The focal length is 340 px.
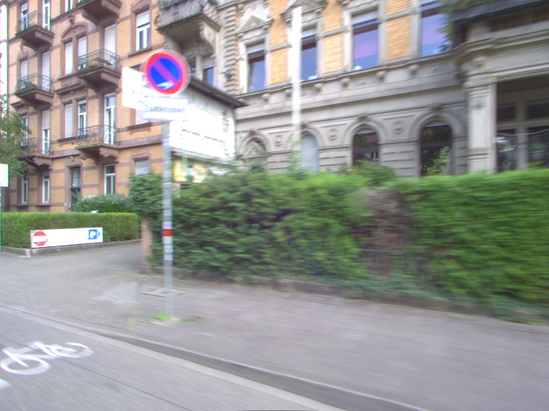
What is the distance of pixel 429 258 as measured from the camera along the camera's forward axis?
511 cm

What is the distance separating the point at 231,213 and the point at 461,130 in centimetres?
764

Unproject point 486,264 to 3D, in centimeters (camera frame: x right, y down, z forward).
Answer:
(288, 77, 457)

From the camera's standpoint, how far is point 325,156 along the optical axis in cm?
1209

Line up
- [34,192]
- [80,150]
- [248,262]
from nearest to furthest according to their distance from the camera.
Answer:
[248,262], [80,150], [34,192]

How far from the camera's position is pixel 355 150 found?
11875mm

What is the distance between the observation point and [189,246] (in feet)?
23.3

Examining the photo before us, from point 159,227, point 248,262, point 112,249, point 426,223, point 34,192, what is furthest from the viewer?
point 34,192

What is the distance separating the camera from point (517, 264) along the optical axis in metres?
4.39

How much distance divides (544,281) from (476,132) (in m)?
4.87

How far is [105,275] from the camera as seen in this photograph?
7852 millimetres

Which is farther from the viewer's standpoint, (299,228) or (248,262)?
(248,262)

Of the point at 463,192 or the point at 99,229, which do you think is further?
the point at 99,229

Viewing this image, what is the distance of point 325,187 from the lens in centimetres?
566

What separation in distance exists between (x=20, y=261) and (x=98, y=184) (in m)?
9.02

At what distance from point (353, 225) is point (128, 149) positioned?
1504 centimetres

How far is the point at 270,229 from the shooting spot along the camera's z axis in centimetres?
635

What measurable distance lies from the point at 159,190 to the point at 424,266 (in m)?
5.55

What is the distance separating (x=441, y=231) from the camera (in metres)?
4.82

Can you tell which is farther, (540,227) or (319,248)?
(319,248)

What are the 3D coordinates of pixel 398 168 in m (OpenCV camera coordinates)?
(3.99, -1.14, 10.85)

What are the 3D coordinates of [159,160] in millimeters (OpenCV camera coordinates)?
(-5548, -2077, 16215)

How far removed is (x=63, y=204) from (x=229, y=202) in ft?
59.0
